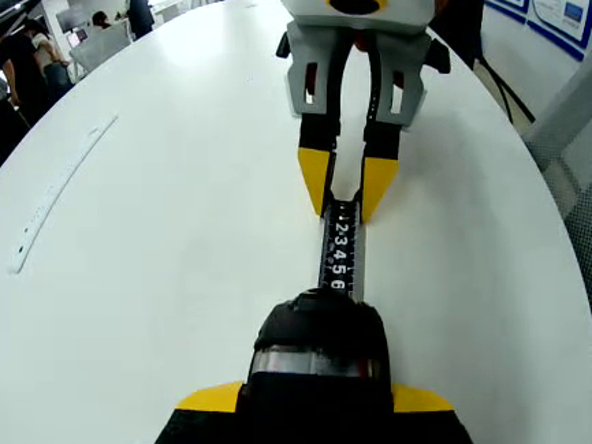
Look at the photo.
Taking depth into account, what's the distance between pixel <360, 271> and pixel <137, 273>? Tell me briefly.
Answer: Between pixel <360, 271> and pixel <137, 273>, the distance is 6.4 inches.
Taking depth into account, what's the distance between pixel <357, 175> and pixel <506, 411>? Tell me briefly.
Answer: Between pixel <357, 175> and pixel <506, 411>, the distance is 7.8 inches.
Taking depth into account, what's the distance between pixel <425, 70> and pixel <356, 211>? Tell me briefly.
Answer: Between pixel <425, 70> and pixel <356, 211>, the distance is 12.0 inches.
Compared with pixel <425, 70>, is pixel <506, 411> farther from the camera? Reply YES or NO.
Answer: NO
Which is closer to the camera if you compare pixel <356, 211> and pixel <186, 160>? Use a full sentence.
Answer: Out of pixel <356, 211> and pixel <186, 160>, closest to the camera is pixel <356, 211>.
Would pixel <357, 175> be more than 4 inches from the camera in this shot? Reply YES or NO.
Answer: YES
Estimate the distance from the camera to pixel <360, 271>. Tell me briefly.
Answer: Judging by eye, pixel <360, 271> is 6.7 inches from the camera.
